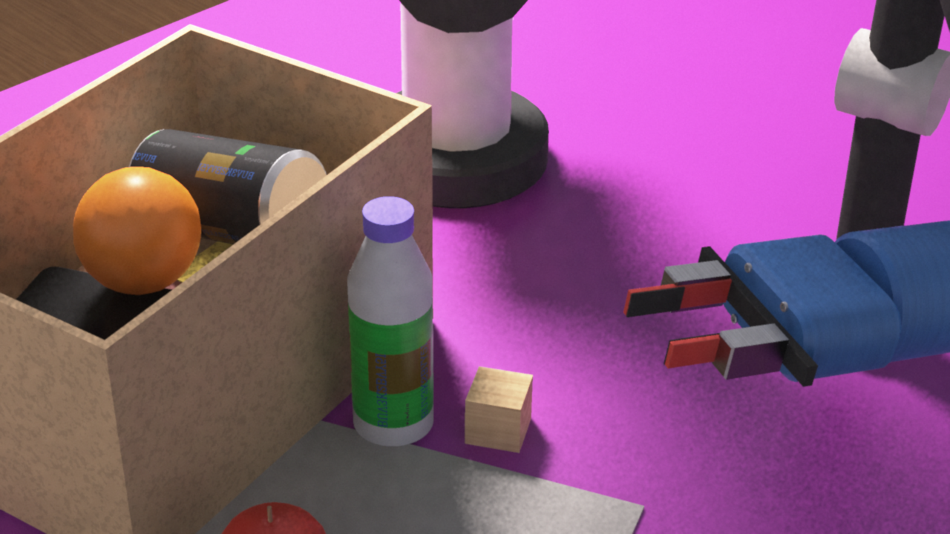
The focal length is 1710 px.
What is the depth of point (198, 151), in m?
1.075
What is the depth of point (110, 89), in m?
1.116
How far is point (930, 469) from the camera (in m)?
1.066
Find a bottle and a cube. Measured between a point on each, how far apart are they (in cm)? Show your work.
Bottle: at (390, 328), depth ~ 102.2 cm
Cube: at (498, 409), depth ~ 105.9 cm
Gap across the image ~ 8.2 cm
Depth gap = 105.9 - 102.2 = 3.7 cm
Straight-line distance = sqrt(gap across the image**2 + depth gap**2) = sqrt(8.2**2 + 3.7**2) = 9.0 cm
